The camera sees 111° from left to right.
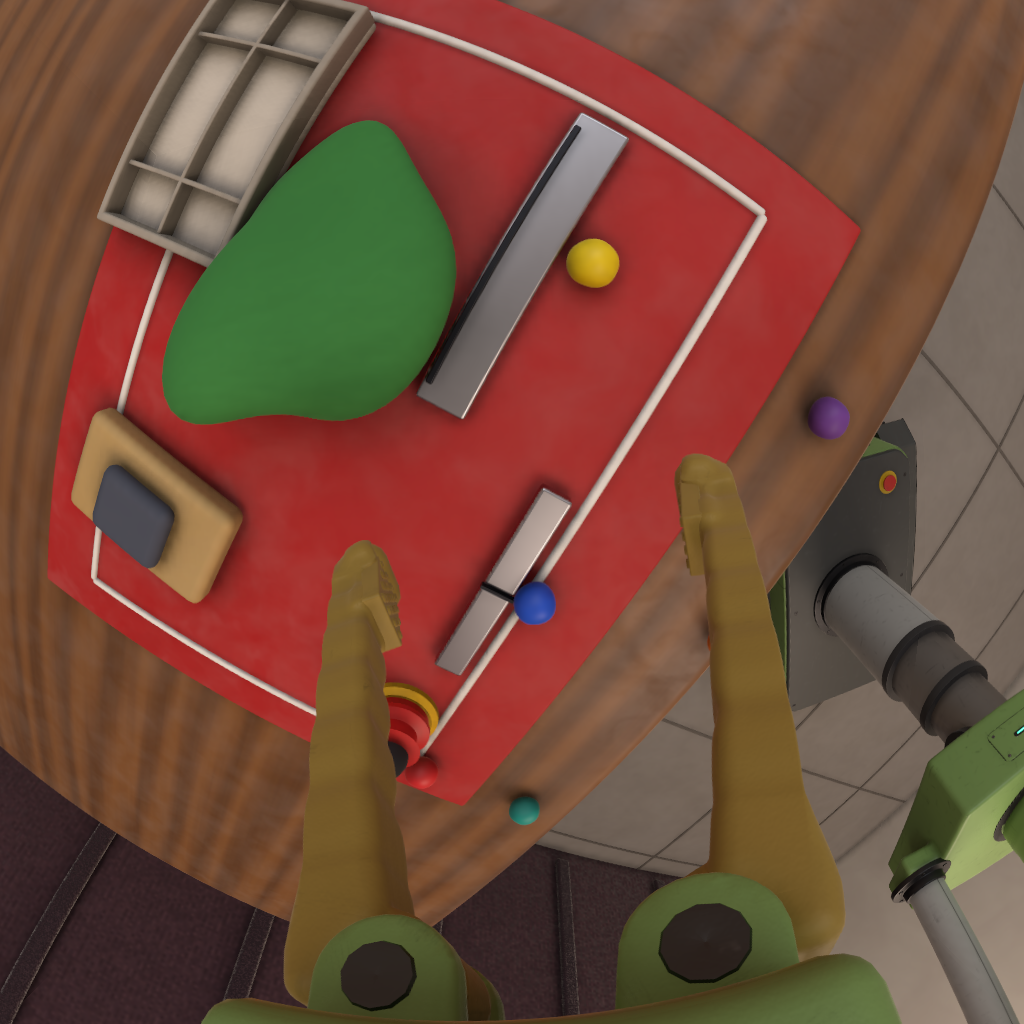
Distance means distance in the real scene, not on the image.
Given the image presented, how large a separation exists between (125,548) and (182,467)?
0.066 meters

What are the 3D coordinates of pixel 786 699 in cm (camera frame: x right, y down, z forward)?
(4.0, 2.8, 6.7)

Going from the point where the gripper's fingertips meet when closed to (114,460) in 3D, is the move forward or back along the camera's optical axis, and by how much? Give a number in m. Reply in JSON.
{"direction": "forward", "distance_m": 0.096}

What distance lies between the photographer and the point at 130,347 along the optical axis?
0.267 m

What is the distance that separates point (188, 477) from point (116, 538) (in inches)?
2.60

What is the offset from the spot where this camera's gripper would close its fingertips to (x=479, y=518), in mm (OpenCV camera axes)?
(-25, -3, 132)

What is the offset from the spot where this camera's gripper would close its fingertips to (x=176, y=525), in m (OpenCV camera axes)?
(-0.217, 0.002, 0.111)

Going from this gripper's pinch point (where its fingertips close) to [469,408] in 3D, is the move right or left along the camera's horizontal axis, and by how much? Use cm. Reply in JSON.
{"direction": "left", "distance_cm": 2.9}

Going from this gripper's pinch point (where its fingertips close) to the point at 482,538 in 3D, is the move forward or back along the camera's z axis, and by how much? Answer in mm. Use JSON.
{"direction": "forward", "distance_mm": 136}

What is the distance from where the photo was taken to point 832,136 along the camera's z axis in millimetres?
221

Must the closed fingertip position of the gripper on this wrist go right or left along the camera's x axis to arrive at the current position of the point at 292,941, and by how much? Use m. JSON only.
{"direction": "left", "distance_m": 0.035}

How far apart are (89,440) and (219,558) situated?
123 millimetres

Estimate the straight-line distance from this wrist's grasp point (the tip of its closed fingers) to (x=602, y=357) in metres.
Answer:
0.139

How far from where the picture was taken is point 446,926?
1.145 m

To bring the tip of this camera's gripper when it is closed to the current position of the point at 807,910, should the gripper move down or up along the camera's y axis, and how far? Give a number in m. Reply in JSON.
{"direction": "down", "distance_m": 0.035}

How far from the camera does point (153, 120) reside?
0.201m

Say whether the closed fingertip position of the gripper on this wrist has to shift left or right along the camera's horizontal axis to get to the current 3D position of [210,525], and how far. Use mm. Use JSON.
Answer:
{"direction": "left", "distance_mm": 189}

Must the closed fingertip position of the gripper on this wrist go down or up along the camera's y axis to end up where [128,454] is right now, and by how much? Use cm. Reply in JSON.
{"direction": "up", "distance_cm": 4.2}

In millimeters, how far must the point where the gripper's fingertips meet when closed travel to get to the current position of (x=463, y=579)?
155

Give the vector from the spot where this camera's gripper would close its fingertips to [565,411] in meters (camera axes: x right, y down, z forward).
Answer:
(0.023, -0.061, 0.109)
